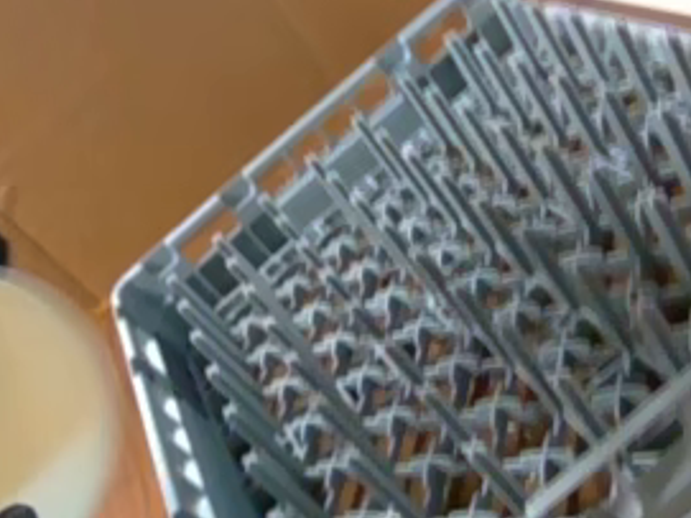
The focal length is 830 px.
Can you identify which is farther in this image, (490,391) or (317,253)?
(317,253)

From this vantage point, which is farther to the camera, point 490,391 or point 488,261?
point 488,261

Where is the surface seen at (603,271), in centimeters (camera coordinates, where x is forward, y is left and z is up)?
(54.3, -16.5, -0.8)

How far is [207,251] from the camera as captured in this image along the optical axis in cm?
76.9

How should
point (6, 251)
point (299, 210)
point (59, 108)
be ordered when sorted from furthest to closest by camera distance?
point (59, 108) → point (299, 210) → point (6, 251)

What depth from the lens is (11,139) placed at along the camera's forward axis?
864 mm

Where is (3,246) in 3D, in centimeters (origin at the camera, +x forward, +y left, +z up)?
(27.7, 11.7, 0.4)

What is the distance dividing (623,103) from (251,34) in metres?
0.47

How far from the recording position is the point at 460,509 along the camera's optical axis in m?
0.49

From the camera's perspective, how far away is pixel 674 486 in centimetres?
36.9

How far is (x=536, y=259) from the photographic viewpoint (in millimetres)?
529

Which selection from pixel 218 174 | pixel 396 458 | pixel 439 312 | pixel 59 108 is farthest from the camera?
pixel 218 174

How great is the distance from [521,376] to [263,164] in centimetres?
34.4

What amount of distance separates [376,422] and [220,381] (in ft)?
0.51

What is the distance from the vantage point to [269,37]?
36.16 inches

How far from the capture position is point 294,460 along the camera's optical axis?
56.9 centimetres

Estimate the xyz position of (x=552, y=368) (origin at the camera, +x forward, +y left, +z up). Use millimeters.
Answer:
(512, -125, -67)

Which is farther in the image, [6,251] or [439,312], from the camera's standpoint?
[439,312]

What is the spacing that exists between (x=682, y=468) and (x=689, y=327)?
11.7cm

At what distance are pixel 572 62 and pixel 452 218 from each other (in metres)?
0.16

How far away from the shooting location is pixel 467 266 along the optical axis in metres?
0.62

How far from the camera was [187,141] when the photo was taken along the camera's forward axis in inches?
36.69

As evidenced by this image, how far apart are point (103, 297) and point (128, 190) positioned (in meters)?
0.14
